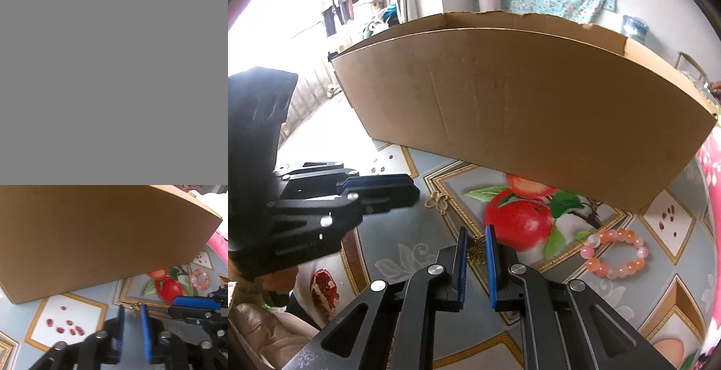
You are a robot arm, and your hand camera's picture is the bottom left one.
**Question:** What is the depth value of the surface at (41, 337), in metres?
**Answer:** About 0.095 m from the camera.

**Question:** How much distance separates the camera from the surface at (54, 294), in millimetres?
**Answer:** Its depth is about 122 mm.

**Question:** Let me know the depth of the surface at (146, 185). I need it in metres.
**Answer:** Its depth is about 0.068 m.

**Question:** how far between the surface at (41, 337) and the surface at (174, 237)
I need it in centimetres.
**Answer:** They're about 16.7 cm apart.

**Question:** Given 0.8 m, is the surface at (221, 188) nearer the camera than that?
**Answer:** No.

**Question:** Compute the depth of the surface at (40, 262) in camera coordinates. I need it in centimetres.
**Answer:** It's roughly 8.6 cm from the lens.

